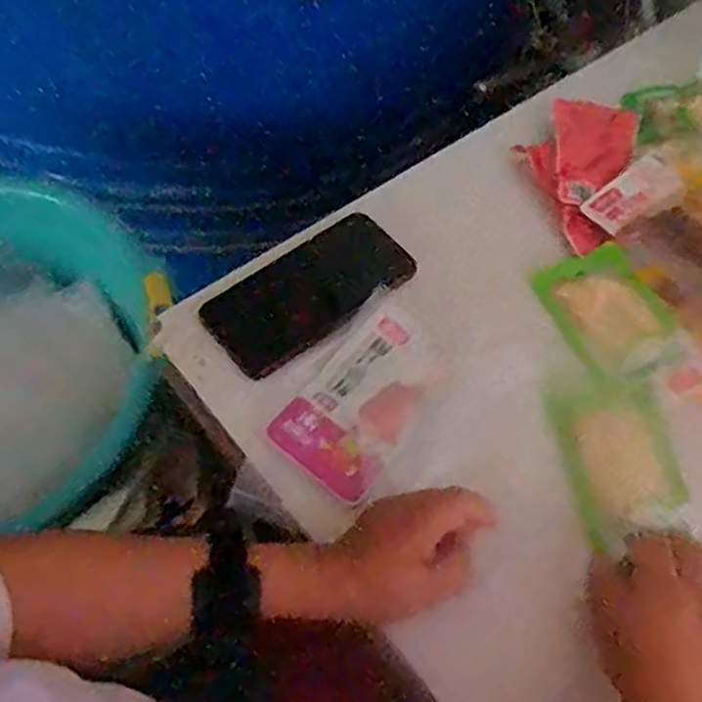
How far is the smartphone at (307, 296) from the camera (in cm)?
56.0
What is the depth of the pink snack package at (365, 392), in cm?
51.5
